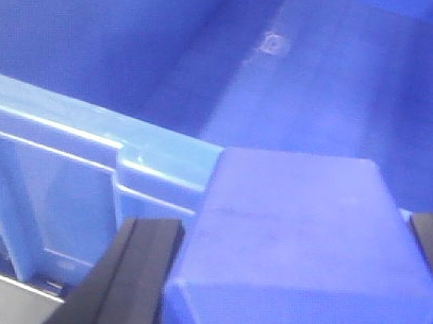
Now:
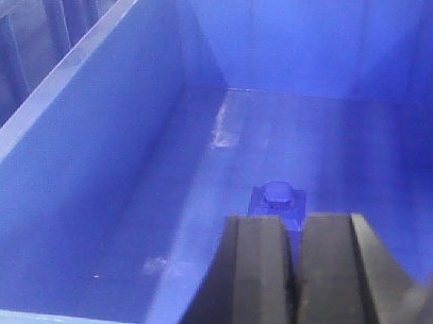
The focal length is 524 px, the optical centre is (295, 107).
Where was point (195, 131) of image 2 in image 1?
[253, 15]
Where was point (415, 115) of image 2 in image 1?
out of view
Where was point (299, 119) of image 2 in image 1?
[365, 29]
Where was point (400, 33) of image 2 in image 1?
out of view
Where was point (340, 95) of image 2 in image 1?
[415, 14]
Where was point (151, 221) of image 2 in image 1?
[193, 89]
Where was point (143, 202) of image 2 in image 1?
[187, 69]
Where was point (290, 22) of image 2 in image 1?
out of view
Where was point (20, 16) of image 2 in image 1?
out of view
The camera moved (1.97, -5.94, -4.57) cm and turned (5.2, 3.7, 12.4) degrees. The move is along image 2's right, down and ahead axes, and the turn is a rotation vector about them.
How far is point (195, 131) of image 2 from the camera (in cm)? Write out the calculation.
Match in image 1: (253, 15)
Lens distortion: small
Corrected for the turn = (253, 15) rotated by (-5.2, -3.7, -12.4) degrees = (206, 77)
Disparity in y = 77 - 131 = -54 px
Pixels from centre = 77 - 107 = -30 px
Depth = (focal length * move down - pixels from centre * move ahead) / disparity = (524 * (-5.94) - (-30) * (-4.57)) / (-54) = (-3112.56 - 137.1) / (-54) = -3249.66 / (-54) = 60.2 cm
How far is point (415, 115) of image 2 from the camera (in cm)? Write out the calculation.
Match in image 1: out of view, so can't triangulate
Depth ≈ 65.0 cm
